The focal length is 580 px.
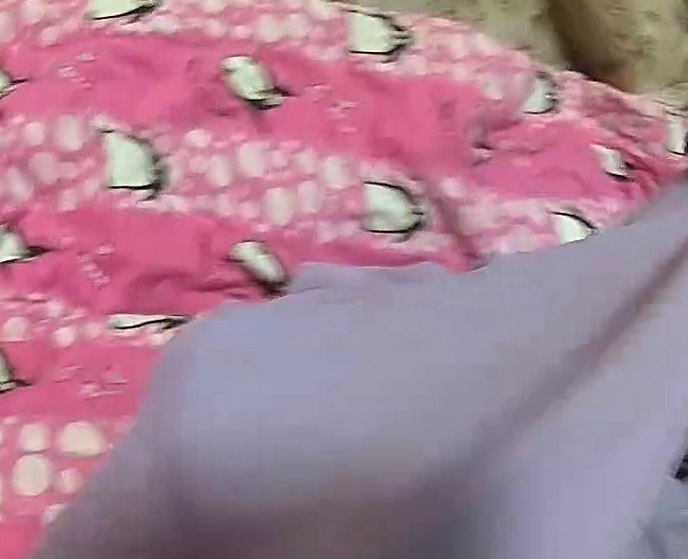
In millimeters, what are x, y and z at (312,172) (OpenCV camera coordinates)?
(-20, -75, 406)

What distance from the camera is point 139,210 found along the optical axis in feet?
1.149

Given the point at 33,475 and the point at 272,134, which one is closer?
the point at 33,475

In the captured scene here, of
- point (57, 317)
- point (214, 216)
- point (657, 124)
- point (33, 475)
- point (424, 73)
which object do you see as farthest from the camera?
point (657, 124)

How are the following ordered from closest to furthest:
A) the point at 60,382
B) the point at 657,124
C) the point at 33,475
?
the point at 33,475, the point at 60,382, the point at 657,124

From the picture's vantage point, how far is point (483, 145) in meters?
0.462

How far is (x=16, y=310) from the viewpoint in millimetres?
304

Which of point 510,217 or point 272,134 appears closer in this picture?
point 272,134

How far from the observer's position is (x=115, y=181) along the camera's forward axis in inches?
13.49

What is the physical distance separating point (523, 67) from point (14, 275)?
41.1cm

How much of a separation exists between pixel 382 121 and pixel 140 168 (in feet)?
0.579

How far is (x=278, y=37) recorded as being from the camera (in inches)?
15.99

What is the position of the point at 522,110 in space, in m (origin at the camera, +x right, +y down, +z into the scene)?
(0.156, -0.151, 0.477)

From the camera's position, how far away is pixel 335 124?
41.6 centimetres

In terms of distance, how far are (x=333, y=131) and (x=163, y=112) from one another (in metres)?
0.119

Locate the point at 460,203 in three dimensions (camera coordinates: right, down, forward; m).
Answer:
(0.088, -0.059, 0.435)

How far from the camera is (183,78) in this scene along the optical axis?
0.379 m

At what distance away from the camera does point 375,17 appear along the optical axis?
428 mm

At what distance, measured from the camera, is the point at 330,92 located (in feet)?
1.367

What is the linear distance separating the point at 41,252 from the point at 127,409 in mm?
144

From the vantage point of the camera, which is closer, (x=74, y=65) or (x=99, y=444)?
(x=99, y=444)

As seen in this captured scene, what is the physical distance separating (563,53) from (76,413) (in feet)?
1.791

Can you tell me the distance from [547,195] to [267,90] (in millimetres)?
245
